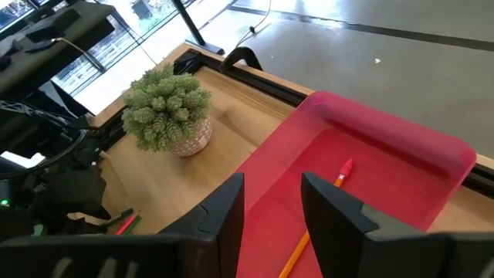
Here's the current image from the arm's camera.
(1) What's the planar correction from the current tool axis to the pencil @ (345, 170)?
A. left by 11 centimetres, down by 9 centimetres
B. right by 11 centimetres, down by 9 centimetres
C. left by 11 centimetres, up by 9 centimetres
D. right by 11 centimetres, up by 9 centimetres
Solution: B
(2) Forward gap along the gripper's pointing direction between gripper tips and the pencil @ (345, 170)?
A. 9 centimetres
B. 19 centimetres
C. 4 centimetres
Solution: B
